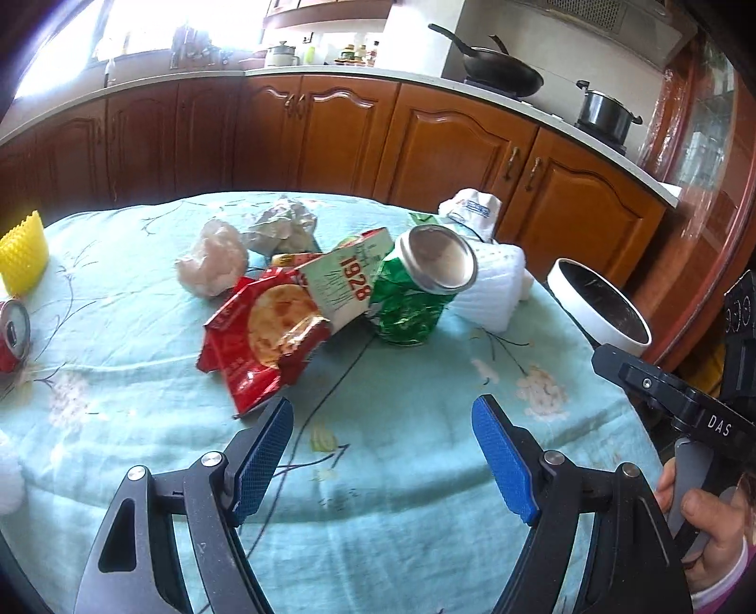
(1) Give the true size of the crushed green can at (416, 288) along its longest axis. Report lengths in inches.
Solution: Best guess, 3.7 in.
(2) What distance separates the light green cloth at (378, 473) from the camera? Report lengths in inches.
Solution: It's roughly 6.2 in from the lens.
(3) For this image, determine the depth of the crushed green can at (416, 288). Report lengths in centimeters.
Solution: Approximately 19.4 cm.
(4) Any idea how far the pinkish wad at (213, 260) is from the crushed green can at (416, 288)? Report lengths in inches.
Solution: The distance is about 6.7 in.
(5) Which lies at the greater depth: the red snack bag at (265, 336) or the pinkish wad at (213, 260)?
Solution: the pinkish wad
